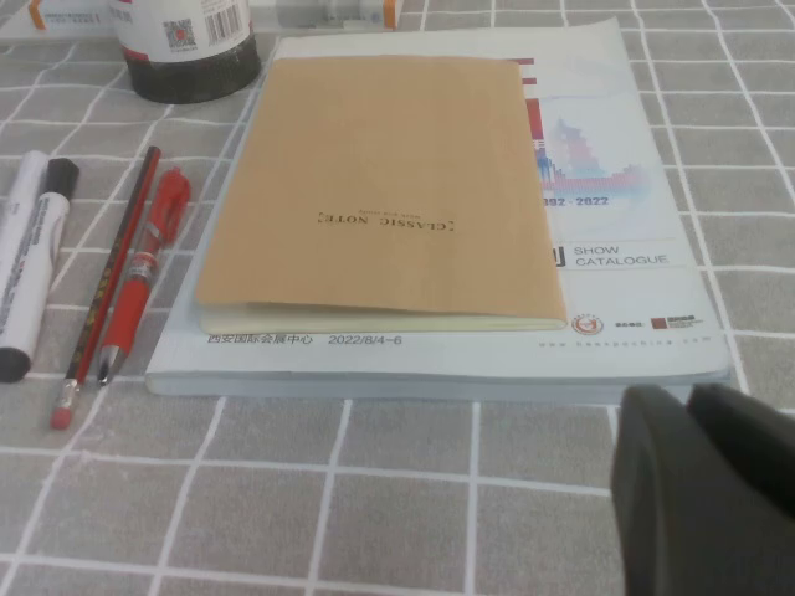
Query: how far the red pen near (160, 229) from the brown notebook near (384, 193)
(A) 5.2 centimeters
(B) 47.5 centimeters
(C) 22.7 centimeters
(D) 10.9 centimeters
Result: (D) 10.9 centimeters
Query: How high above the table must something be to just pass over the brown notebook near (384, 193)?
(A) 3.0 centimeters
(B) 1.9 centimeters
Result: (A) 3.0 centimeters
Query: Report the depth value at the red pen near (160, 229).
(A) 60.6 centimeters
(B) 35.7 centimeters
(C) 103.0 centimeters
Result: (B) 35.7 centimeters
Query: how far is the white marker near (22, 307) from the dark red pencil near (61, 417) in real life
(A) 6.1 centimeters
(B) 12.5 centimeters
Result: (A) 6.1 centimeters
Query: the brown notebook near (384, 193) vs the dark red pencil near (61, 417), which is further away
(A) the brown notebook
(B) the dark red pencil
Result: (A) the brown notebook
